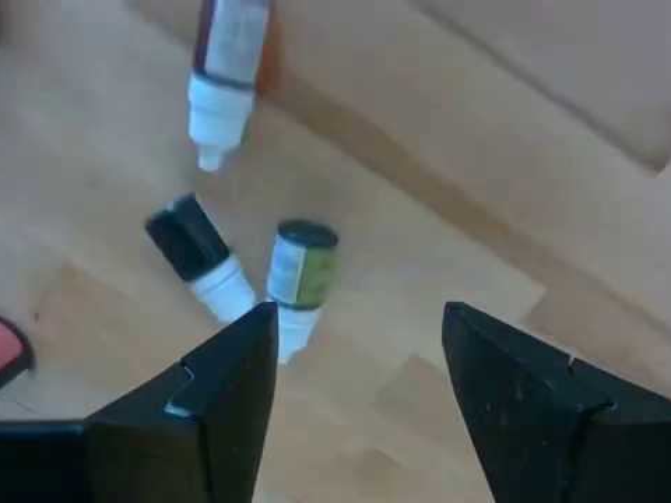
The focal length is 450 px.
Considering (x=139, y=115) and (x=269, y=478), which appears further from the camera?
(x=269, y=478)

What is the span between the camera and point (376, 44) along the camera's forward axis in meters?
0.126

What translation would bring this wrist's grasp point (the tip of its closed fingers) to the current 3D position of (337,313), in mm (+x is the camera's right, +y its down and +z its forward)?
(-8, 3, 49)

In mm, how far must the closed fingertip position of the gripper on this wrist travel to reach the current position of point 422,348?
56

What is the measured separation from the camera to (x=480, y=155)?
0.133 m

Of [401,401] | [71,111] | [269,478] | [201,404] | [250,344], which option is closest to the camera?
[201,404]

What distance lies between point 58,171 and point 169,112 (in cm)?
4.7

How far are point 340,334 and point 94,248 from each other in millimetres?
93

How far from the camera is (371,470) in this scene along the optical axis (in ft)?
0.595

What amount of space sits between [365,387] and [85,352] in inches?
4.40

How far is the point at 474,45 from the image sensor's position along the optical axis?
12.3 centimetres

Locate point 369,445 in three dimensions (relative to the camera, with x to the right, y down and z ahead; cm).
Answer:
(1.3, 7.5, 17.7)

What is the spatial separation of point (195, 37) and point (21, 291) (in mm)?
119

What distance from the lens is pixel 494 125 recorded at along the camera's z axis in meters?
0.130

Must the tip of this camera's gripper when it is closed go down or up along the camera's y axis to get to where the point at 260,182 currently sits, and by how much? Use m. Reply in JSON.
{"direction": "up", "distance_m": 0.040}

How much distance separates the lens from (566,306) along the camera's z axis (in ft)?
0.480

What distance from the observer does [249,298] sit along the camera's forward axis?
5.79 inches

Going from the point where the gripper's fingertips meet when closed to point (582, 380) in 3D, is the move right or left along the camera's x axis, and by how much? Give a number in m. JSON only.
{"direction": "right", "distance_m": 0.028}

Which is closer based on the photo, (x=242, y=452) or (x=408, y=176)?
(x=242, y=452)

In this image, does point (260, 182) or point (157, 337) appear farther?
point (157, 337)

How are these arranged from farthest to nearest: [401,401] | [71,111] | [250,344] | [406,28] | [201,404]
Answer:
[401,401] → [71,111] → [406,28] → [250,344] → [201,404]

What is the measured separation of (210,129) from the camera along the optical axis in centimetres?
12.6

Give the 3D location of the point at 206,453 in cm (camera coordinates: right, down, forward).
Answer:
(-1.6, 2.6, 5.7)

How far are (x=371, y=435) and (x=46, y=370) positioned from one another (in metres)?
0.136

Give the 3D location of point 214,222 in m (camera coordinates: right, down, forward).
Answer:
(-0.040, -0.010, 0.151)

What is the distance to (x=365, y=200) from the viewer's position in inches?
5.61

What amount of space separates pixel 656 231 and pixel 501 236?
0.144 ft
